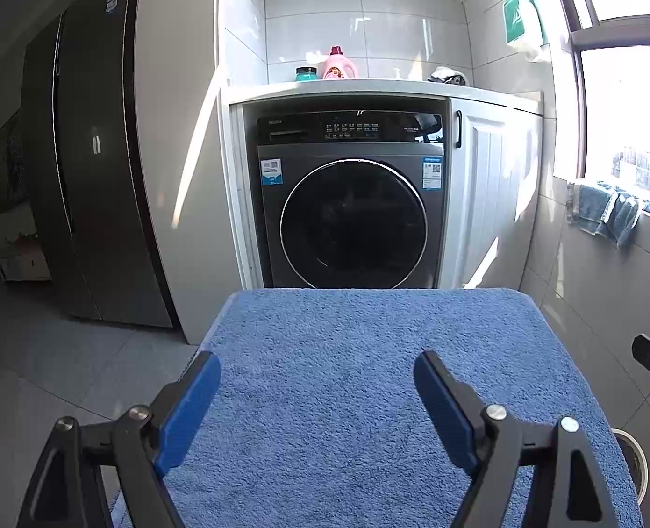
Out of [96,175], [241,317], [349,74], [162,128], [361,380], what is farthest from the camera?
[349,74]

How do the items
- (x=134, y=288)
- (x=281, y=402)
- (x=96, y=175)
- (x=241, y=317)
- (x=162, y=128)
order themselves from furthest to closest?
1. (x=134, y=288)
2. (x=96, y=175)
3. (x=162, y=128)
4. (x=241, y=317)
5. (x=281, y=402)

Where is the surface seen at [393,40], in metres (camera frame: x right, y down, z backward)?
(0.367, -1.180, -1.145)

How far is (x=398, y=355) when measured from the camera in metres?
0.375

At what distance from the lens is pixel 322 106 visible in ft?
2.659

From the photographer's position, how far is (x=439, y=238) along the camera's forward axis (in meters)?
0.934

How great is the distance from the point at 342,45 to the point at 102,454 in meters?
1.655

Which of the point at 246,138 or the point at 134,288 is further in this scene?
the point at 134,288

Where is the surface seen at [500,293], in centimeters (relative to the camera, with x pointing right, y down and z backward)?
(34.8, 5.5, -49.2)

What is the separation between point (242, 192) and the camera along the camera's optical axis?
0.917 m

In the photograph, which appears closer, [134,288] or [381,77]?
[134,288]

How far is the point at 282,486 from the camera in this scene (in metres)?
0.211

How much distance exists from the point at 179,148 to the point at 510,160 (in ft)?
3.673

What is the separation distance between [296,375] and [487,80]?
5.113ft

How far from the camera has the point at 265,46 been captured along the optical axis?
1179mm

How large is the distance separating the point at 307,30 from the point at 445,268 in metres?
1.368

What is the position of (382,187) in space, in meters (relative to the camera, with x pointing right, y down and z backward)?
(0.179, -0.237, -0.851)

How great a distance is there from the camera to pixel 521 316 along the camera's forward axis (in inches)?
16.56

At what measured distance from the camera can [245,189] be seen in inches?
36.34

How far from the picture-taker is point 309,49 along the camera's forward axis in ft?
3.922

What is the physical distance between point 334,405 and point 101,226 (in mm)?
1217

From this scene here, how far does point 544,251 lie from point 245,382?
1.089 meters

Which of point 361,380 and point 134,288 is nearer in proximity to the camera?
point 361,380
